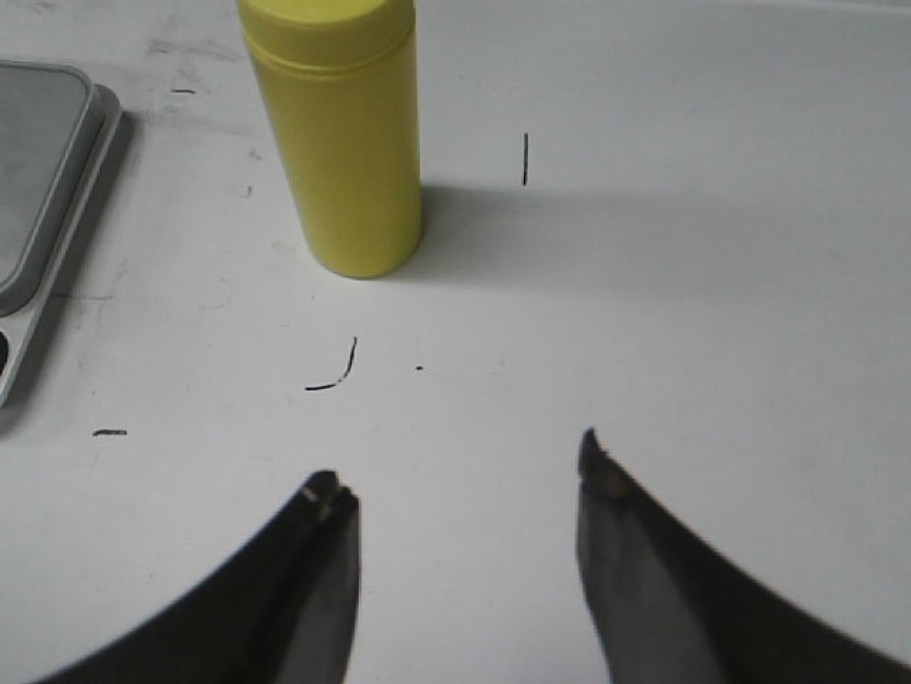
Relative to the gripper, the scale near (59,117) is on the left.
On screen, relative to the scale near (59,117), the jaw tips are lower.
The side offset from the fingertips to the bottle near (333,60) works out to 0.04 m to the left.
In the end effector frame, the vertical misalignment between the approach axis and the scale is 0.04 m up.
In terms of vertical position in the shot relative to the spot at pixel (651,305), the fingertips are further down.
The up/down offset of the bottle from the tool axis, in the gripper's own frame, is 0.07 m up.
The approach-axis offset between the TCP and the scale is 0.28 m.
